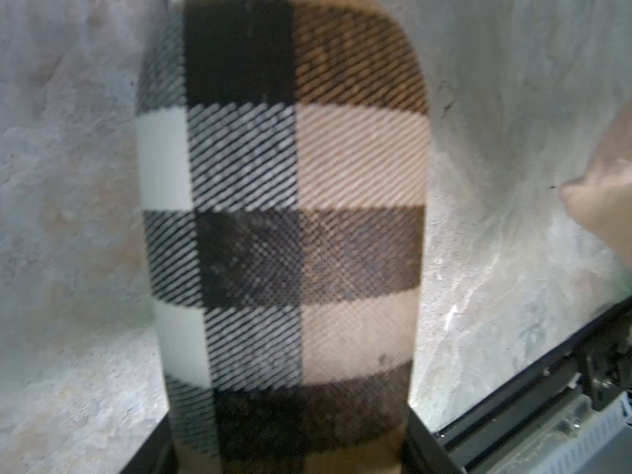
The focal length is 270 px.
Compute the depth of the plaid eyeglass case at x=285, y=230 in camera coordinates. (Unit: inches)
2.0 inches
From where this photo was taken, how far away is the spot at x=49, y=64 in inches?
5.1 inches
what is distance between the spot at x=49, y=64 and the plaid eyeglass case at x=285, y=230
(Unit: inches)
7.1 inches
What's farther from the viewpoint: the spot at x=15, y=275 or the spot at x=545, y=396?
the spot at x=545, y=396
